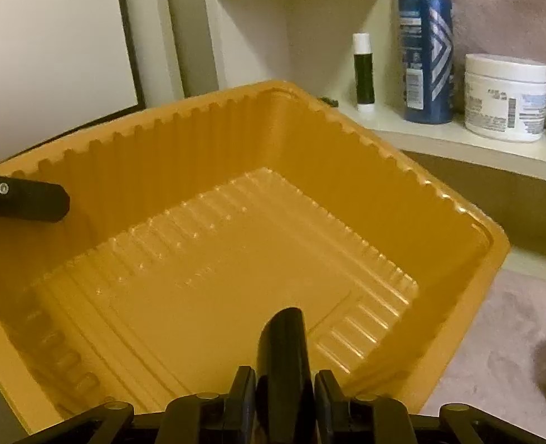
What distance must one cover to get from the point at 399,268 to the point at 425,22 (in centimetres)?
18.2

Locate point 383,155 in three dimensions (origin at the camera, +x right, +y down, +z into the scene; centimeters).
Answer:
(7.3, -4.6, 26.9)

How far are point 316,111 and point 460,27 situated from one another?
142mm

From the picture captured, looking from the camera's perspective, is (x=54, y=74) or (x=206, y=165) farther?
(x=54, y=74)

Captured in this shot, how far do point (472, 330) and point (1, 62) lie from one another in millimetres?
528

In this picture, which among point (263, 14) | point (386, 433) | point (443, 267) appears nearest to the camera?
point (386, 433)

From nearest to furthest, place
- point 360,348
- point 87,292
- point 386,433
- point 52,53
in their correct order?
point 386,433, point 87,292, point 360,348, point 52,53

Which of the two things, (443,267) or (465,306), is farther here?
(443,267)

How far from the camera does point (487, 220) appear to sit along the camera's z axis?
0.24 m

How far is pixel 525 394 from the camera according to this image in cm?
17.9

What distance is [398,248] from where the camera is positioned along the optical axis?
28.0cm

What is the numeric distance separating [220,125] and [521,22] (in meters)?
0.24

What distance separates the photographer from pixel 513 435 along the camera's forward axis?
64 millimetres

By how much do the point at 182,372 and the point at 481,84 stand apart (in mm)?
261

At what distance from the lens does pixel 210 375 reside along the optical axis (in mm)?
191

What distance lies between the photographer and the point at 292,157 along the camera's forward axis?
1.004 feet

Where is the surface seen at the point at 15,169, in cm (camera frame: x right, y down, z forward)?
(-12.0, -2.8, 16.8)

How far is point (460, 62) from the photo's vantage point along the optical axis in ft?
0.95

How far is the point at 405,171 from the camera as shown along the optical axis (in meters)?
0.26

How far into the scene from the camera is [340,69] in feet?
1.29

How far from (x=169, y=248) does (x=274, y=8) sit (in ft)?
0.93

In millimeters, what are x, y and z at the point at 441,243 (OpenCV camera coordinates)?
(112, 12, 260)

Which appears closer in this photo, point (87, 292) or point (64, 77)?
point (87, 292)
